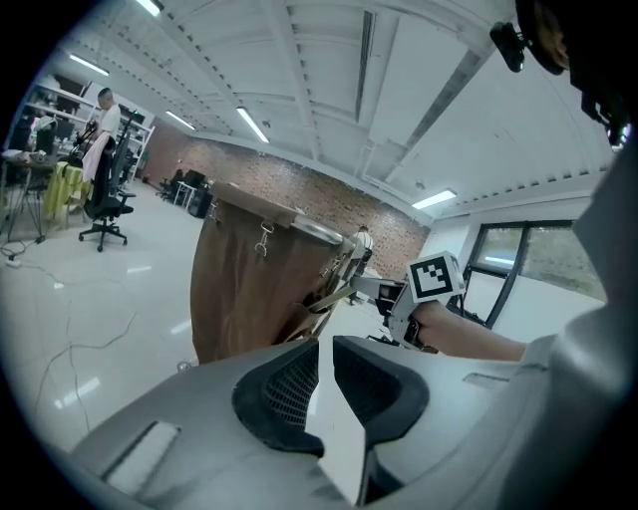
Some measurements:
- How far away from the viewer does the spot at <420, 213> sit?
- Close to 326.1 cm.
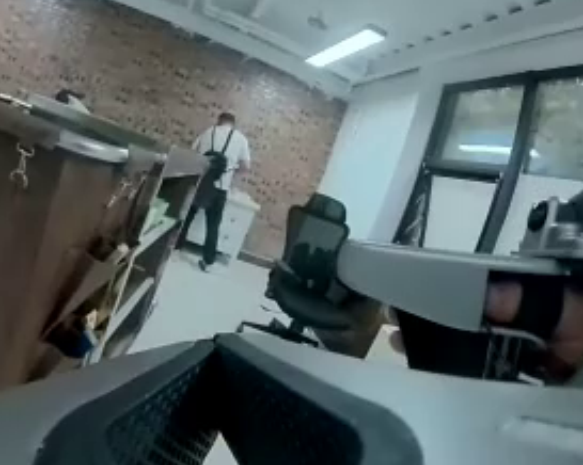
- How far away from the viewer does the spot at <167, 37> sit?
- Close to 304.1 cm.
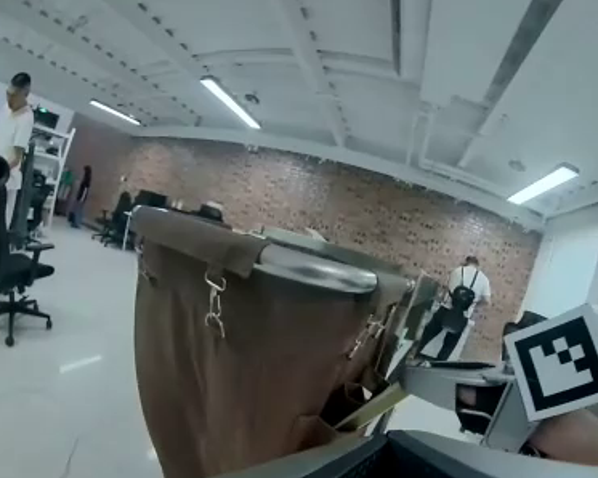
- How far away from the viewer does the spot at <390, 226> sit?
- Close to 334.9 cm.
